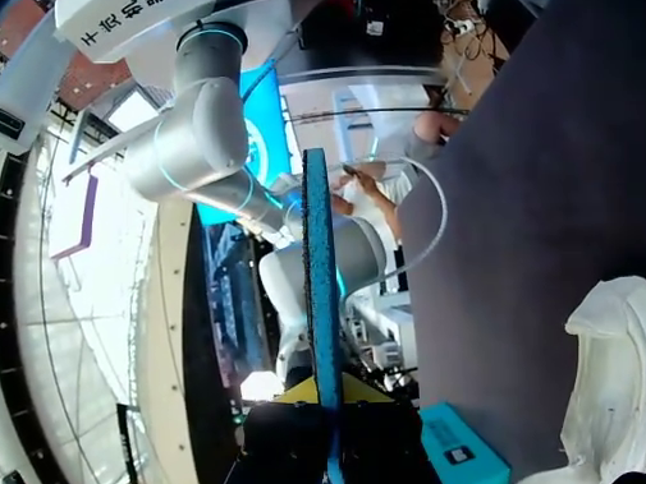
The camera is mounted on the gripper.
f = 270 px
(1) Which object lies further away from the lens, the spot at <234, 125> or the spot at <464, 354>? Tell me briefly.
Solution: the spot at <464, 354>
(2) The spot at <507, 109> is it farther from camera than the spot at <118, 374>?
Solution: Nope
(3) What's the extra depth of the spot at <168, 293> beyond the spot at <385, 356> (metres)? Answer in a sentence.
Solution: The spot at <168, 293> sits 2.6m further back.
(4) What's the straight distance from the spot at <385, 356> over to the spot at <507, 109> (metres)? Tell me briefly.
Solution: Looks like 2.5m.
